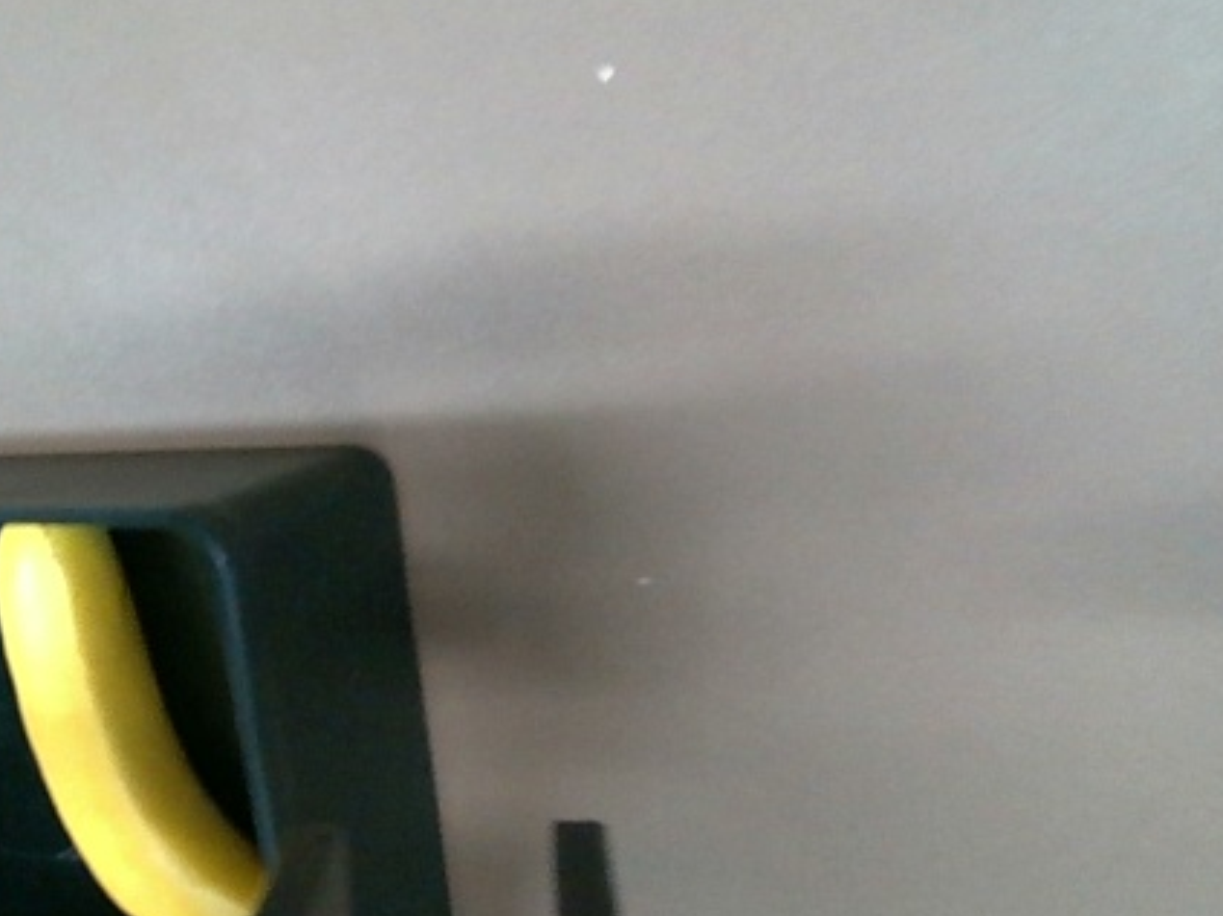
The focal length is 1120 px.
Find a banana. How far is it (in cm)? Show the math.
Pixel: (169, 859)
Opposite edges: (39, 767), (162, 710)
Size in the image = √((162 - 39)² + (767 - 710)²) = 136 px
True size ≈ 4.1 cm
Depth = focal length · true size / size in the image = 1120 · 4.1 / 136 = 33.8 cm
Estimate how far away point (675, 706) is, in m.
0.323
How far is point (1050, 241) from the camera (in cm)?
25.9
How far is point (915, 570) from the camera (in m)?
0.289
